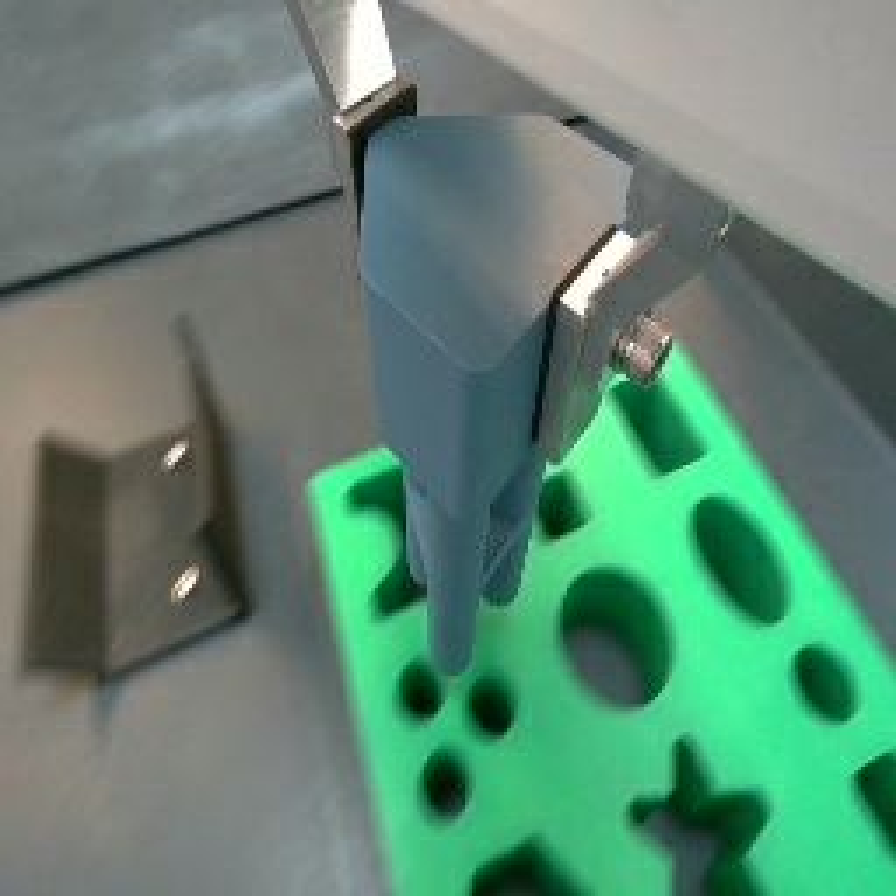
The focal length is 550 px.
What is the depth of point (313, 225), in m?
0.490
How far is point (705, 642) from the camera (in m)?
0.252
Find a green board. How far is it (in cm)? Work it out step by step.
Location: (677, 645)
Opposite edges: (356, 712), (853, 608)
Apparent size = √((853 − 356)² + (712 − 608)²) = 508 px
Real size ≈ 23.6 cm
Distance = focal length × real size ÷ apparent size = 550 × 23.6 ÷ 508 = 25.6 cm
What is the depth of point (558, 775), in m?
0.227
